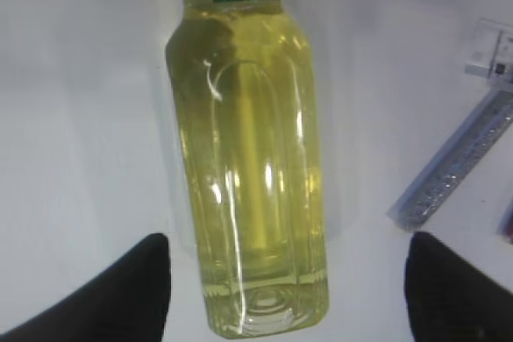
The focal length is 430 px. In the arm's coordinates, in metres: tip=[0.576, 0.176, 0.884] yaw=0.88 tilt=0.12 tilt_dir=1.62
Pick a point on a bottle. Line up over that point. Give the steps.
Bottle: at (247, 164)
Spot straight below the gripper: (273, 183)
Gap right in the image: about -0.010 m
Gap up in the image: about 0.010 m
Image right, in the arm's axes = (cos(yaw), sin(yaw)) = (cos(0.88), sin(0.88)) = (0.637, 0.771)
Image up, in the arm's axes = (-sin(yaw), cos(yaw)) = (-0.771, 0.637)
Move = gap right * image right + gap up * image up = -0.010 * (0.637, 0.771) + 0.010 * (-0.771, 0.637) = (-0.014, -0.001) m
New position = tip + move = (0.576, 0.176) + (-0.014, -0.001) = (0.562, 0.175) m
Length of the move = sqrt((-0.014)^2 + (-0.001)^2) = 0.014 m
Lined up before moving (within 0.02 m)? 0.014 < 0.02, so yes
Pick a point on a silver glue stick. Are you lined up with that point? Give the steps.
Silver glue stick: at (465, 159)
Spot straight below the gripper: (273, 183)
Gap right in the image: about 0.111 m
Gap up in the image: about -0.008 m, ignoring height (the point only appears above the landing spot because of the viewpoint)
Image right, in the arm's axes = (cos(yaw), sin(yaw)) = (cos(0.88), sin(0.88)) = (0.637, 0.771)
Image up, in the arm's axes = (-sin(yaw), cos(yaw)) = (-0.771, 0.637)
Move = gap right * image right + gap up * image up = 0.111 * (0.637, 0.771) + (-0.008) * (-0.771, 0.637) = (0.077, 0.080) m
New position = tip + move = (0.576, 0.176) + (0.077, 0.080) = (0.653, 0.256) m
Length of the move = sqrt(0.077^2 + 0.080^2) = 0.111 m
Lined up (within 0.02 m)? 0.111 >= 0.02, so no
